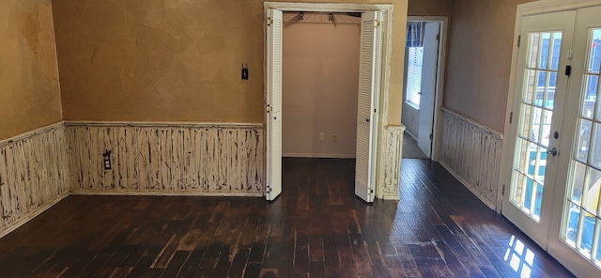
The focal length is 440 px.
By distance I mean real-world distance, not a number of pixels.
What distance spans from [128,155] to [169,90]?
820mm

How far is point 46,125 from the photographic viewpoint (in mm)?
4223

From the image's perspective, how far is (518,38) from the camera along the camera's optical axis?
12.8 ft

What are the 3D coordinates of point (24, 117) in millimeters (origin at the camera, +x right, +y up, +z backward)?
(-2436, 187, -3893)

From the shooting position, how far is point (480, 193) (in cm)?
470

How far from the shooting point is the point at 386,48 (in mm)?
4258

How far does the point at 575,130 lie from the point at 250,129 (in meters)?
2.84

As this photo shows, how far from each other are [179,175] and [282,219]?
51.1 inches

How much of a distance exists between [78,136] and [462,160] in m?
4.31

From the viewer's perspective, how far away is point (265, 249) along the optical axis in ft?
11.3

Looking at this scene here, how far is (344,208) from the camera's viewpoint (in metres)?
4.36

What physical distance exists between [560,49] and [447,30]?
2.62 meters

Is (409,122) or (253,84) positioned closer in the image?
(253,84)

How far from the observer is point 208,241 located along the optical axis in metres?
3.57

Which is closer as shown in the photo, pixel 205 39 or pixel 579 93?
pixel 579 93

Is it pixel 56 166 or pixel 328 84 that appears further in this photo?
pixel 328 84

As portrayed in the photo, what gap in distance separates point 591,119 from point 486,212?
1594 mm

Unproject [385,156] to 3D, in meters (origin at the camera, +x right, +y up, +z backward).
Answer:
(0.88, -0.18, -4.54)

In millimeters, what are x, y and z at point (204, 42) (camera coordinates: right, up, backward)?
(-954, 954, -4363)

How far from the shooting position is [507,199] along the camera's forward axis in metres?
4.07

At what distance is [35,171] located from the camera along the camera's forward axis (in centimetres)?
403

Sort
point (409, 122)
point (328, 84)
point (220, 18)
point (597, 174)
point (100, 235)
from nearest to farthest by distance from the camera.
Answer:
point (597, 174) < point (100, 235) < point (220, 18) < point (328, 84) < point (409, 122)

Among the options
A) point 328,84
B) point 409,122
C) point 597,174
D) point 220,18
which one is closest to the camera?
point 597,174
